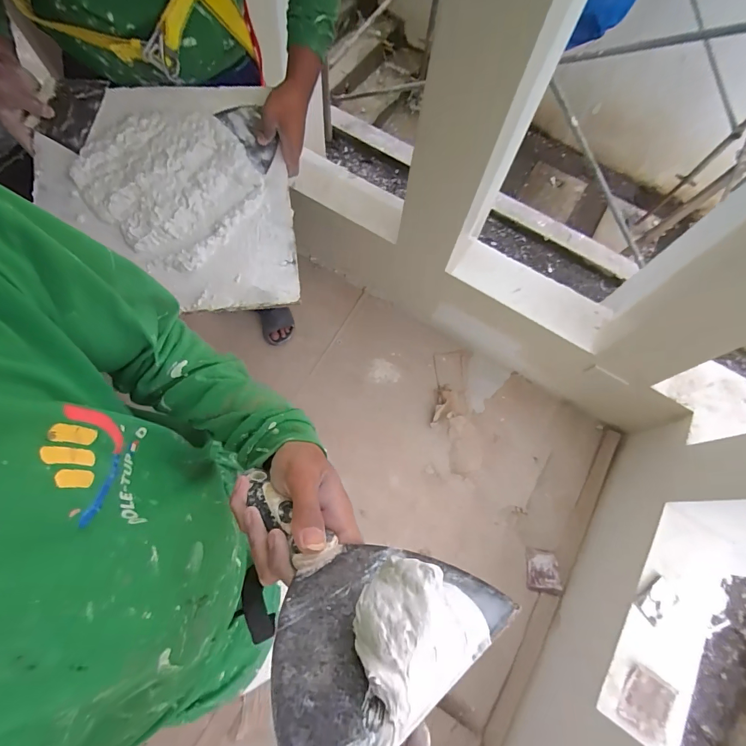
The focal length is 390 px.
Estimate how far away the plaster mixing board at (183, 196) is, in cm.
65.4
